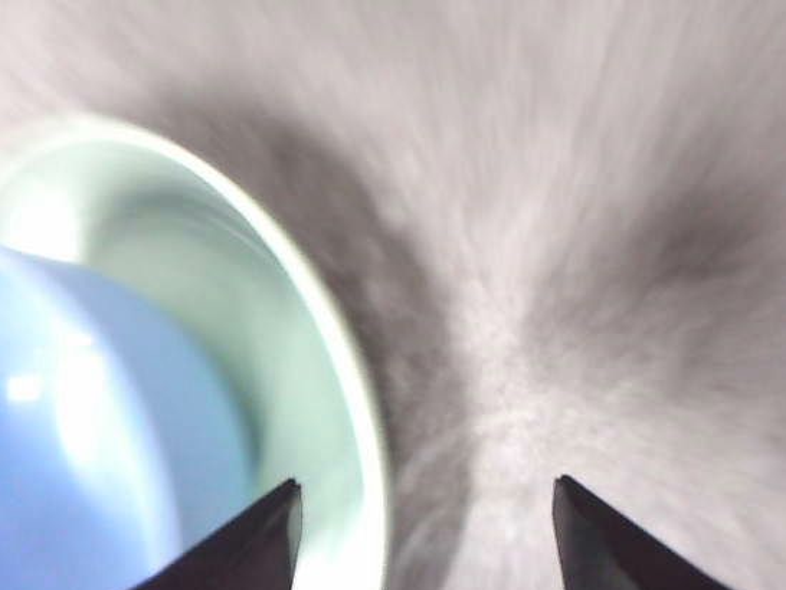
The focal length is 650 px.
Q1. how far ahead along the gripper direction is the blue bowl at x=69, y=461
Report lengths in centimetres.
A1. 7.9 centimetres along the approach axis.

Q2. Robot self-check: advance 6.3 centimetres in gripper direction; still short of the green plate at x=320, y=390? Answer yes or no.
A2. no

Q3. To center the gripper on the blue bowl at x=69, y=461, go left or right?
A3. left

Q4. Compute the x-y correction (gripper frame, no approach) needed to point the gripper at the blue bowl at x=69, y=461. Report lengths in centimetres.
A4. The gripper should go 11.5 centimetres to the left and 3.9 centimetres down.

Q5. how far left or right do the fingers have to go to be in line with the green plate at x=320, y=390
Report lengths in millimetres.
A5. 28 millimetres to the left, roughly.

